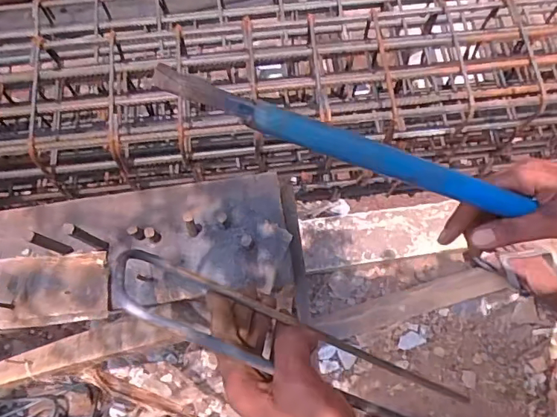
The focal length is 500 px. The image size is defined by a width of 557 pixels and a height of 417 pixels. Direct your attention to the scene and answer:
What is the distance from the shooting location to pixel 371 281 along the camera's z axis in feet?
4.162

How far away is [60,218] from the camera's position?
0.523 metres

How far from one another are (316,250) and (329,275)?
88 millimetres

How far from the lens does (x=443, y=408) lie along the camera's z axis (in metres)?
1.175

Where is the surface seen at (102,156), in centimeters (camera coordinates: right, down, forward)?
(-36.2, -10.8, 103.6)

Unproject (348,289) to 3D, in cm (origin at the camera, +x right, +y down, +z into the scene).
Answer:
(17.7, 20.3, 126.6)

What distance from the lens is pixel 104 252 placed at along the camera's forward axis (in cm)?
51.3

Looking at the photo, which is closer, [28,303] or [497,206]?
[497,206]

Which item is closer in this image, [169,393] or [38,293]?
[38,293]

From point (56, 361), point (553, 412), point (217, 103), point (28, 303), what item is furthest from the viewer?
point (553, 412)

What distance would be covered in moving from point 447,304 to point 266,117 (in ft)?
3.355

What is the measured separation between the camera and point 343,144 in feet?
1.168

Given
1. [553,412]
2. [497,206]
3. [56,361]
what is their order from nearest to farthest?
1. [497,206]
2. [56,361]
3. [553,412]

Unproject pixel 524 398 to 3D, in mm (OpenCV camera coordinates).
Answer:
(559, 431, 1145)

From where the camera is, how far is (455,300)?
4.046 ft

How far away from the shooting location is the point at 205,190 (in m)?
0.535

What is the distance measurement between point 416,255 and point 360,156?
919 mm

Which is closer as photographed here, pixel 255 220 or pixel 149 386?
pixel 255 220

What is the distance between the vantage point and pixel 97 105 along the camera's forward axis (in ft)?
3.302

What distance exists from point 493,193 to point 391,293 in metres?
0.886

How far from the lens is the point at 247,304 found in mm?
435

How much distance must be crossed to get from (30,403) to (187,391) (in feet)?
1.268

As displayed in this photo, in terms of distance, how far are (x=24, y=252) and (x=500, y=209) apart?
0.452 meters
